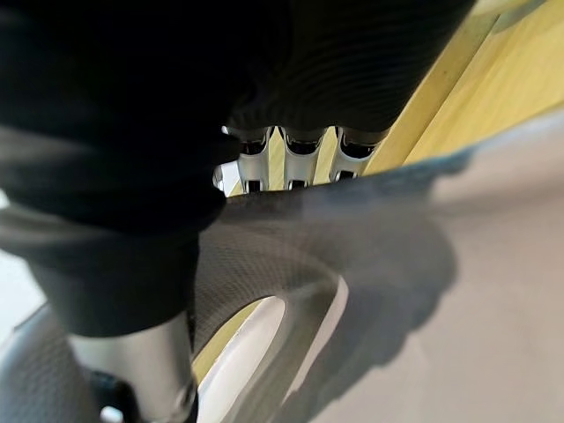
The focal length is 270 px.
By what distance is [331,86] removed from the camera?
61 mm

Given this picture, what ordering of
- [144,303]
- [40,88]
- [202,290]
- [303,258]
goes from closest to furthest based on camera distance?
[40,88] → [144,303] → [202,290] → [303,258]

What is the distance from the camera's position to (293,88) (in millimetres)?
61

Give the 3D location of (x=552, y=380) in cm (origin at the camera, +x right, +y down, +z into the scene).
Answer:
(10.0, 5.8, 9.2)

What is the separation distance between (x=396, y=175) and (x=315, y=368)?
0.10 metres

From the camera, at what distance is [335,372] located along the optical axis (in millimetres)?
121

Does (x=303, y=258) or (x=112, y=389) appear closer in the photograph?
(x=112, y=389)

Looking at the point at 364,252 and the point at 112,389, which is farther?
the point at 364,252

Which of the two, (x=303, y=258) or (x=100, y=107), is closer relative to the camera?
(x=100, y=107)

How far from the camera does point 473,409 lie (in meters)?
0.10

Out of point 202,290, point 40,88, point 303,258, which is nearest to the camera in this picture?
point 40,88

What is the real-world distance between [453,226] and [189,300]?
120mm

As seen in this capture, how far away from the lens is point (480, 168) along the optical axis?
12.2 cm

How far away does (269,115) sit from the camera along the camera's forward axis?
0.227 feet

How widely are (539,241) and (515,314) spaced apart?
34mm

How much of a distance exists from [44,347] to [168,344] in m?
0.03

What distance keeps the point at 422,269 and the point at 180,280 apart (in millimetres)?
109

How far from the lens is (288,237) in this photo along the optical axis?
0.11m

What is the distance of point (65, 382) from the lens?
62 millimetres

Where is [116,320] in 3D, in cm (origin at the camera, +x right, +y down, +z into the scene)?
(-3.2, 2.0, 5.4)

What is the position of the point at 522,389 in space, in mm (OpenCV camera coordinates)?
(90, 62, 94)

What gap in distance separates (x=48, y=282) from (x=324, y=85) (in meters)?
0.07

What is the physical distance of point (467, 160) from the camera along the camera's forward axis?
0.13 metres
